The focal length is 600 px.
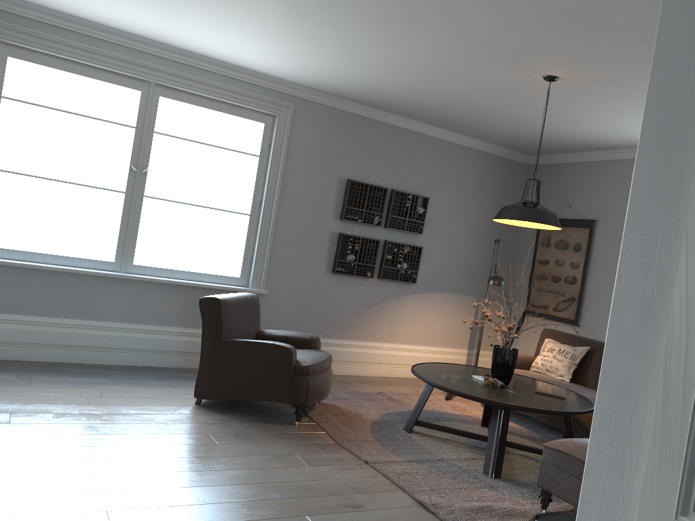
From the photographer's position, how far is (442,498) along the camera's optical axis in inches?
130

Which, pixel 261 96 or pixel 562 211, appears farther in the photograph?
pixel 562 211

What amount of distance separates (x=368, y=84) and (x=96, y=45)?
2.26 meters

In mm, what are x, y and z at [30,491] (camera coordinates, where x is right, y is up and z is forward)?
(-1393, -1034, 2648)

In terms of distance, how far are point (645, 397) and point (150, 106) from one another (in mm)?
4760

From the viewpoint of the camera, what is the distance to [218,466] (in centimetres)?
327

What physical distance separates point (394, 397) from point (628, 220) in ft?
13.8

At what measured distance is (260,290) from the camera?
18.6 feet

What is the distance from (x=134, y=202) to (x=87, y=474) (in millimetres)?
2756

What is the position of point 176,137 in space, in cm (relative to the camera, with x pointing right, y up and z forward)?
(-150, 104, 527)

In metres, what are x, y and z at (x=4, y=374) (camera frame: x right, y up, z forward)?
(-2.46, -0.85, 4.32)

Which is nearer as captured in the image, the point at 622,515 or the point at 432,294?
the point at 622,515

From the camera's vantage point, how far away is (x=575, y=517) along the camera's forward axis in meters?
2.01

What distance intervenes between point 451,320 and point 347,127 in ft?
8.21

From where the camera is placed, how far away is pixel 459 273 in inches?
271

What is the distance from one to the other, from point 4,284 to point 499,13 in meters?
4.09

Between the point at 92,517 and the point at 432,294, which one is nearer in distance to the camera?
the point at 92,517

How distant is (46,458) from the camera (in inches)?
119

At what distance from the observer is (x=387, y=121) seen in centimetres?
624

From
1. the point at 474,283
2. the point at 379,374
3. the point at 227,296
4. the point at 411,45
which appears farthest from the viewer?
the point at 474,283

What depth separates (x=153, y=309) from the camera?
5264 mm

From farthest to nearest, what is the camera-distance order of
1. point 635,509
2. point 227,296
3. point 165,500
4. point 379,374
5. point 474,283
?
point 474,283
point 379,374
point 227,296
point 165,500
point 635,509

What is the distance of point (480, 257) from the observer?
702 centimetres
